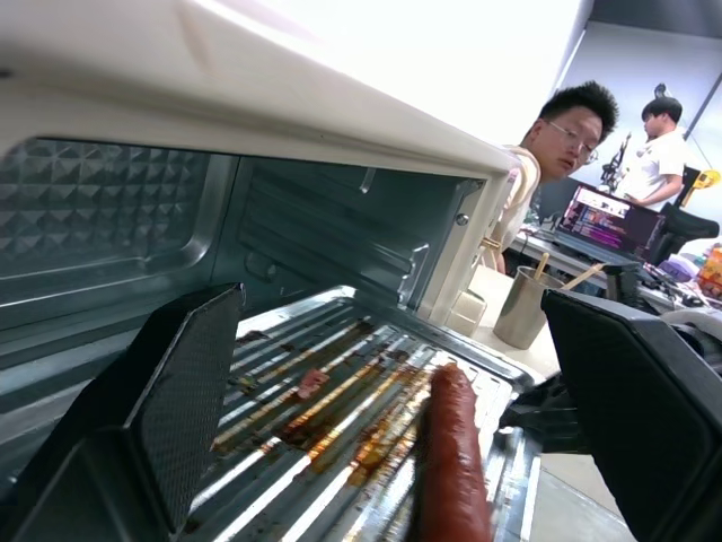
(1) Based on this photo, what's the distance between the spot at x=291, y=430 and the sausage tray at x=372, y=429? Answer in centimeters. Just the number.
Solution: 4.2
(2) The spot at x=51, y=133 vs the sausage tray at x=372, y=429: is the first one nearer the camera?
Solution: yes
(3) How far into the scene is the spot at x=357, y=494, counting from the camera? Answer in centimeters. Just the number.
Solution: 18.3
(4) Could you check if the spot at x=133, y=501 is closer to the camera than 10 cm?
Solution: yes
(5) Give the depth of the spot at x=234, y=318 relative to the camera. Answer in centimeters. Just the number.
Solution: 9.7
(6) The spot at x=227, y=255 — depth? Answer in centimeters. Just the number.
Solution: 41.4
